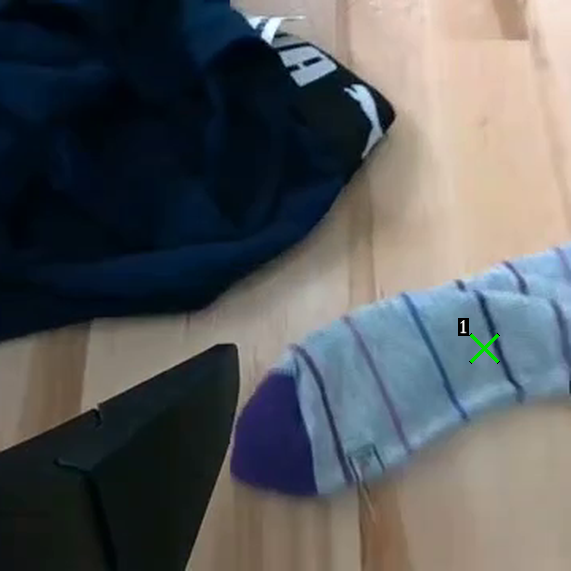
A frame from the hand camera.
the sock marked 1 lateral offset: 38 millimeters to the right
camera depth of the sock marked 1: 202 millimeters
